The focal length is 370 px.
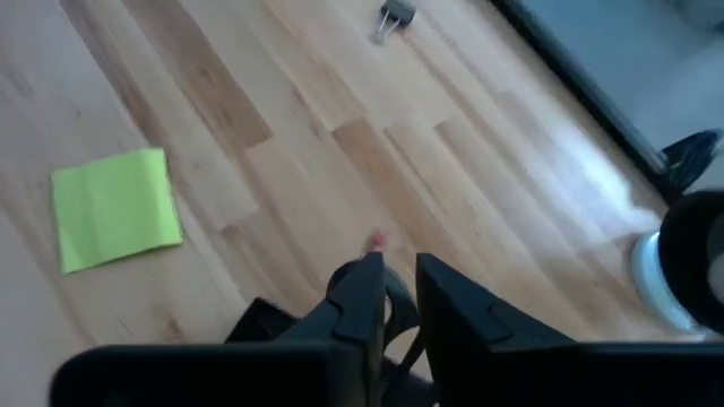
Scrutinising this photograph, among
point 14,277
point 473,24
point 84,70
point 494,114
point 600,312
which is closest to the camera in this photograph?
point 14,277

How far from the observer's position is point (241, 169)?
297 millimetres

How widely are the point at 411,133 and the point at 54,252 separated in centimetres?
29.0

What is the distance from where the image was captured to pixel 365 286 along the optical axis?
0.081 metres

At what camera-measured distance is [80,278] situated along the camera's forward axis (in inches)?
9.52

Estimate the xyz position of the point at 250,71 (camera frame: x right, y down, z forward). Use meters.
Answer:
(-0.107, -0.120, 0.331)

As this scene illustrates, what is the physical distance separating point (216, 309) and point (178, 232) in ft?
0.206

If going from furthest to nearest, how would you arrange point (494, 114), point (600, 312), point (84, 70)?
point (494, 114)
point (600, 312)
point (84, 70)

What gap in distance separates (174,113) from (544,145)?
359mm

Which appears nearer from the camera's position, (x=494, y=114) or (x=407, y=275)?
(x=407, y=275)

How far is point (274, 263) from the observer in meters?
0.277

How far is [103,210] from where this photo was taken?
0.260m

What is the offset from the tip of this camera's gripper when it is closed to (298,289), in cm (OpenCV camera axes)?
(-6.4, 4.5, 16.6)

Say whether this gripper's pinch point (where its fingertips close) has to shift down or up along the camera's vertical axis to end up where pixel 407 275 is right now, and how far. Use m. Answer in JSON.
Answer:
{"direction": "down", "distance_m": 0.039}

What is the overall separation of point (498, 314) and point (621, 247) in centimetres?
38.3

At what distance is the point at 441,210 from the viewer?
0.331 metres

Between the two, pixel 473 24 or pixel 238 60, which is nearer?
pixel 238 60

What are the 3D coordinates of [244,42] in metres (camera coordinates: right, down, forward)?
(-0.116, -0.151, 0.341)

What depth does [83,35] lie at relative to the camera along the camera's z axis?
30.3cm

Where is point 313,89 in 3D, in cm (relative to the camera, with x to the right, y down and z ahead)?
(-5.1, -10.6, 34.1)

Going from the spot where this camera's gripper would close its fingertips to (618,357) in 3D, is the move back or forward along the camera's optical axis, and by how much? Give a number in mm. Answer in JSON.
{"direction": "back", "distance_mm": 74}

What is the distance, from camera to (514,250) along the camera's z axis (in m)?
0.336

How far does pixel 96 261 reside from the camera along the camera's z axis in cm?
24.7

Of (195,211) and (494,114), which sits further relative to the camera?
(494,114)

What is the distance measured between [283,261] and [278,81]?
0.166 meters

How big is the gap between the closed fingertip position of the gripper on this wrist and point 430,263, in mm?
14

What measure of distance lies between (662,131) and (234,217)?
0.494 m
